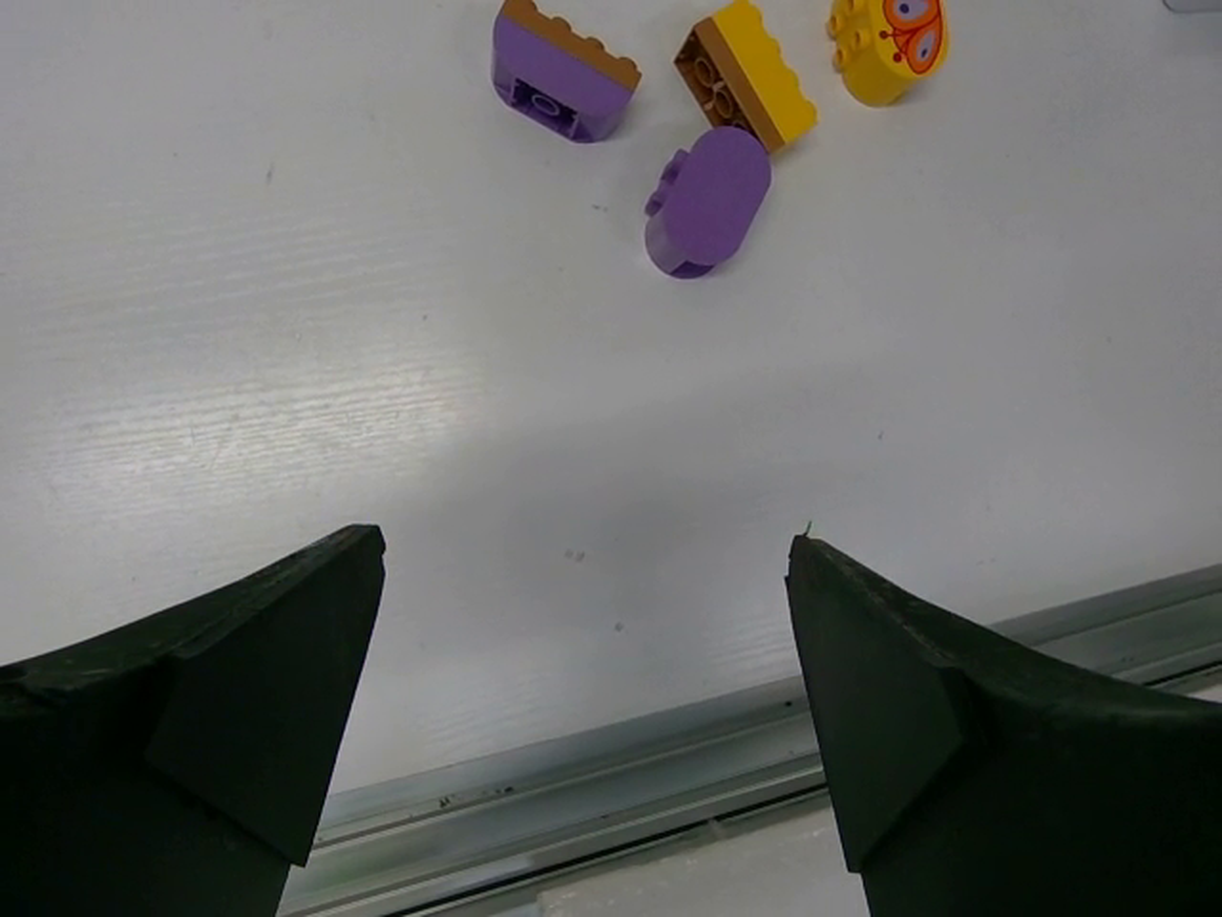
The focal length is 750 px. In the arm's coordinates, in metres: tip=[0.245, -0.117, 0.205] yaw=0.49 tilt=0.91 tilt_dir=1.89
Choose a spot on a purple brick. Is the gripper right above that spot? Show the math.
Purple brick: at (701, 209)
Going straight down, the gripper lands at: (508, 507)
Gap right in the picture ≈ 0.079 m
Gap up in the picture ≈ 0.130 m
Picture right, in the arm's axes = (cos(yaw), sin(yaw)) = (cos(0.49), sin(0.49)) = (0.882, 0.471)
Picture up, in the arm's axes = (-sin(yaw), cos(yaw)) = (-0.471, 0.882)
Move = gap right × picture right + gap up × picture up = 0.079 × (0.882, 0.471) + 0.130 × (-0.471, 0.882) = (0.008, 0.152) m
Target = tip + move = (0.245, -0.117) + (0.008, 0.152) = (0.253, 0.035) m
Distance to move = √(0.008² + 0.152²) = 0.152 m
Lined up (within 0.02 m)? 0.152 ≥ 0.02, so no
